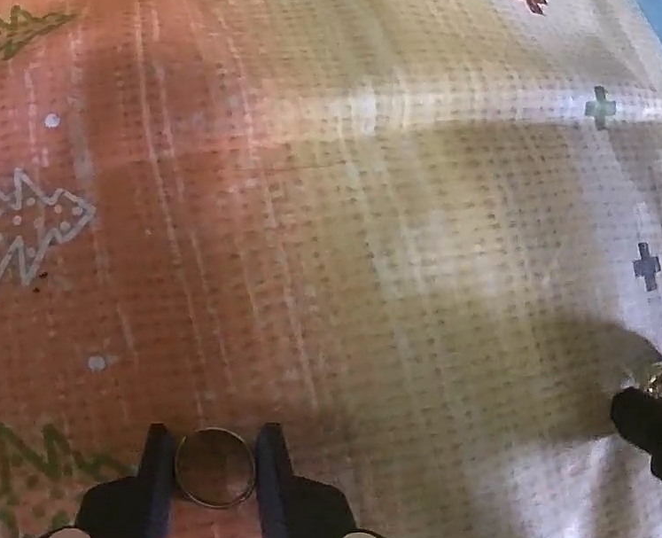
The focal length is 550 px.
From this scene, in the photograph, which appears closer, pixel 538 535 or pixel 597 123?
pixel 538 535

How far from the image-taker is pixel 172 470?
0.105 meters

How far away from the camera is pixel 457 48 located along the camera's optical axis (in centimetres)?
16.6

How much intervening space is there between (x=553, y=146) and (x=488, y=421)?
0.295 ft

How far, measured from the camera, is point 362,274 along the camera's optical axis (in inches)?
5.36

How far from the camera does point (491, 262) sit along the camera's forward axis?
0.147 metres

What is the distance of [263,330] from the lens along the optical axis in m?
0.127

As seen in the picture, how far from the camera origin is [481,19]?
176 mm

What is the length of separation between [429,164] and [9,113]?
116 mm

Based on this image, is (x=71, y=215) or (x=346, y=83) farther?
(x=346, y=83)

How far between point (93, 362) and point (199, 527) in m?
0.045

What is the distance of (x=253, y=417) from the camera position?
12.0 cm

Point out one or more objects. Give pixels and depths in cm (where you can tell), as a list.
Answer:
- small gold filigree ornament (655, 381): 15.0 cm
- plain gold ring (215, 469)
- patterned cloth (292, 125): 14.3 cm

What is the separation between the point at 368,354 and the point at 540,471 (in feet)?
0.194

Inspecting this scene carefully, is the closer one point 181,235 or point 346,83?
point 181,235

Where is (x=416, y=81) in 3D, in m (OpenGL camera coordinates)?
(0.027, 0.056, -0.157)

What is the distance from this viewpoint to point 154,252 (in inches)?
4.93

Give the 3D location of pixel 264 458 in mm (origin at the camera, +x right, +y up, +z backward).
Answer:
(-13, -39, -107)
